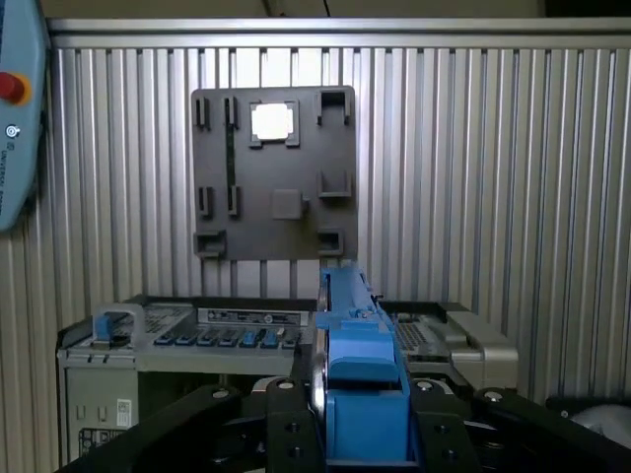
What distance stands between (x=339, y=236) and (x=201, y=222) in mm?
176

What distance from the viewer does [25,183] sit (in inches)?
18.42

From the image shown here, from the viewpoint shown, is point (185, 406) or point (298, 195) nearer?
point (185, 406)

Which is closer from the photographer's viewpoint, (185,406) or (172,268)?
(185,406)

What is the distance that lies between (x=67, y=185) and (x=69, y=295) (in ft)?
0.47

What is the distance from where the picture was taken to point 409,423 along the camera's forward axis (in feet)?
0.36

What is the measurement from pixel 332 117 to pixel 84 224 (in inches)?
13.70

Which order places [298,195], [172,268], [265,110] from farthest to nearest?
[172,268], [265,110], [298,195]

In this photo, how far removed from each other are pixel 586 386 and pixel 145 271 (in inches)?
23.72

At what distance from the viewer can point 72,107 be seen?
498 millimetres

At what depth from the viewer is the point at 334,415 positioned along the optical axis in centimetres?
10.9

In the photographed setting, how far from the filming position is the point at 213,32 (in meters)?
0.49

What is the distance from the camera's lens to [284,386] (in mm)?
119

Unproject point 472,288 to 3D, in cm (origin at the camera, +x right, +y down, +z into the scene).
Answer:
(20.4, 6.0, 50.3)

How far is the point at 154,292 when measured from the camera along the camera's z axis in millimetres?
508

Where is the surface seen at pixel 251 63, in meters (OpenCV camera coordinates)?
(-0.079, -0.225, 0.490)

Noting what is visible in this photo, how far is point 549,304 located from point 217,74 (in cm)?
51.9

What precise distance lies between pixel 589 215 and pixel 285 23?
0.46 metres

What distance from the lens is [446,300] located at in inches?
19.94

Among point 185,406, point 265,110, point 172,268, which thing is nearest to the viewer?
point 185,406

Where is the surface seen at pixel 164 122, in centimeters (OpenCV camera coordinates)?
(-19.2, -15.2, 49.6)

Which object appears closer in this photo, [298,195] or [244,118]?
[298,195]

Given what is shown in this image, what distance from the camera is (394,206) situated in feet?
1.63
